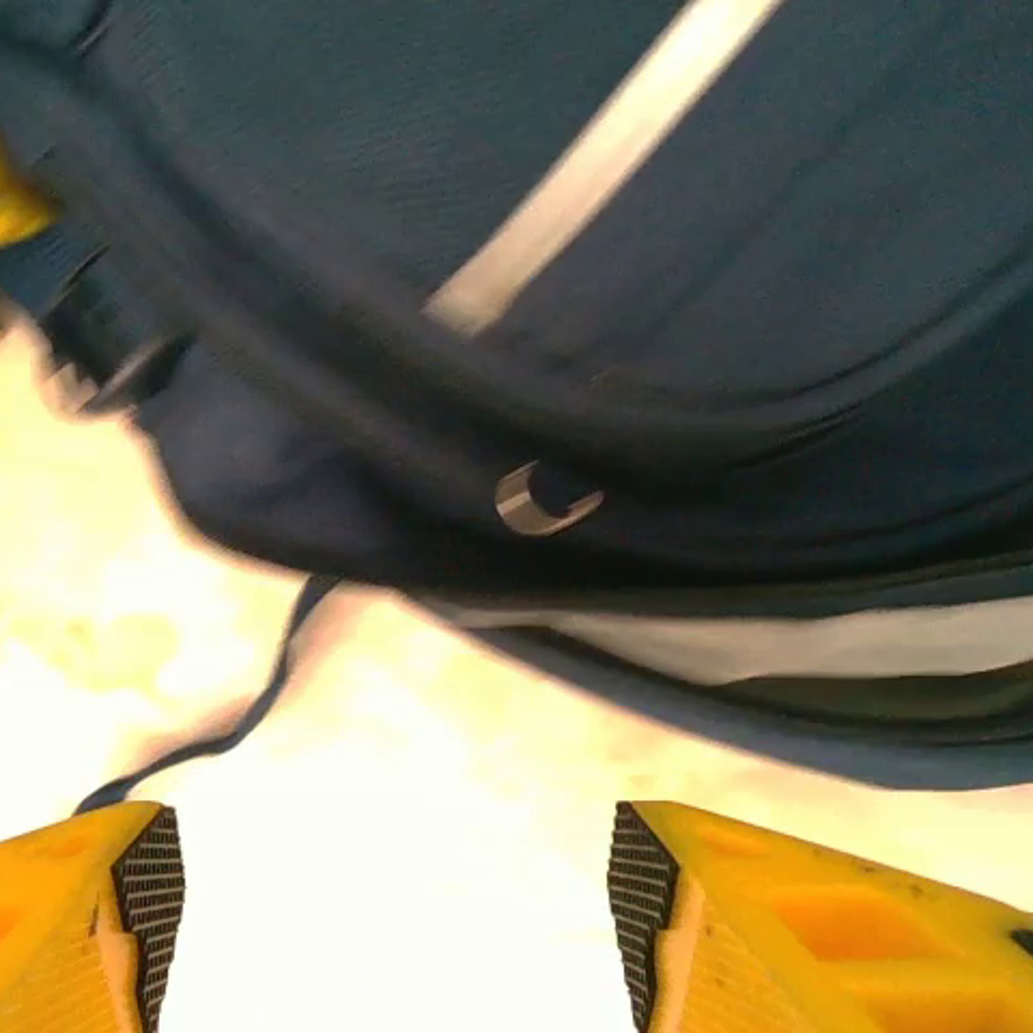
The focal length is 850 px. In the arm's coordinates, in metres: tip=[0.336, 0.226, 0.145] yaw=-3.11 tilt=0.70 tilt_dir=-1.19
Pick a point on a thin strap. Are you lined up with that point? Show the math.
Thin strap: pixel (209, 743)
Going straight down, the gripper lands at: (538, 759)
Offset right in the picture ~ -0.094 m
Offset up in the picture ~ 0.003 m
Picture right, in the arm's axes = (cos(yaw), sin(yaw)) = (cos(-3.11), sin(-3.11)) = (-1.000, -0.032)
Picture up, in the arm's axes = (-sin(yaw), cos(yaw)) = (0.032, -1.000)
Move = offset right * picture right + offset up * picture up = -0.094 * (-1.000, -0.032) + 0.003 * (0.032, -1.000) = (0.094, 0.000) m
New position = tip + move = (0.336, 0.226) + (0.094, 0.000) = (0.430, 0.226) m
Distance to move = sqrt(0.094**2 + 0.000**2) = 0.094 m
Lined up (within 0.02 m)? 0.094 >= 0.02, so no
